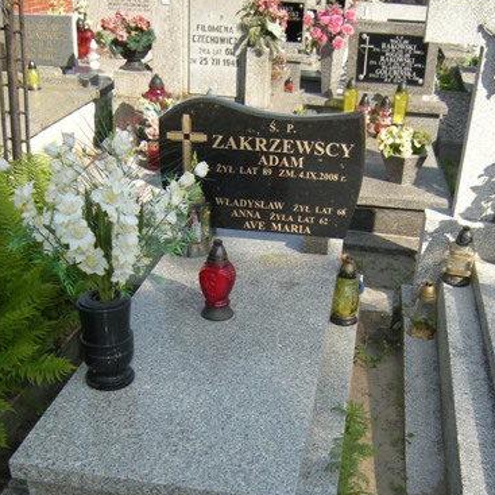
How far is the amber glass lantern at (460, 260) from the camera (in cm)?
313.0
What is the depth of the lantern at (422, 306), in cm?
308.5
